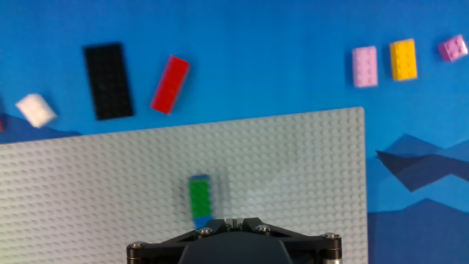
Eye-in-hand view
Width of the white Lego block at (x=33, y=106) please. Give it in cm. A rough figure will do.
Just about 3 centimeters.

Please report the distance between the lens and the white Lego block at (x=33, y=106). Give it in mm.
Close to 277 millimeters.

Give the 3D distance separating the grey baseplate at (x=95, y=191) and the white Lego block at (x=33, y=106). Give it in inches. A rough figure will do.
approx 3 inches

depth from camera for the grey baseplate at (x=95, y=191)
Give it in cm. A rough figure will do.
Looks like 30 centimeters.

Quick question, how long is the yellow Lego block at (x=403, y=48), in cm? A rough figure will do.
Somewhere around 3 centimeters.

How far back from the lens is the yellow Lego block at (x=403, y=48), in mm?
Estimated at 279 millimeters.

